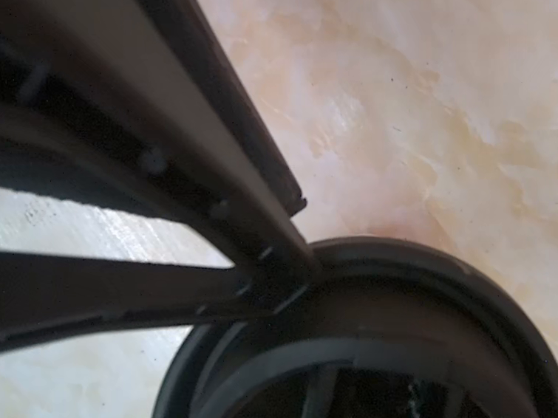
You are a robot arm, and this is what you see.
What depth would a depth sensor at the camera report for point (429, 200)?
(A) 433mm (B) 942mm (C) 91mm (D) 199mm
(D) 199mm
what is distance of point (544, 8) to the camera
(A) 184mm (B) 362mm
(A) 184mm
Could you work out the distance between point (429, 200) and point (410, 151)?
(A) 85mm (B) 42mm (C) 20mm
(C) 20mm
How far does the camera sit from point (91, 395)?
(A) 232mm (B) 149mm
(A) 232mm
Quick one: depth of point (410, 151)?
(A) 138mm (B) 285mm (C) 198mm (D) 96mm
(C) 198mm
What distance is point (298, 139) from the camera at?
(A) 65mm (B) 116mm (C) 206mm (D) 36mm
(C) 206mm
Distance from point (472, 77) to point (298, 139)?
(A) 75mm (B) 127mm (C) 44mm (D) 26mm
(A) 75mm
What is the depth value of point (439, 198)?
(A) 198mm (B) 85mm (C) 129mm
(A) 198mm
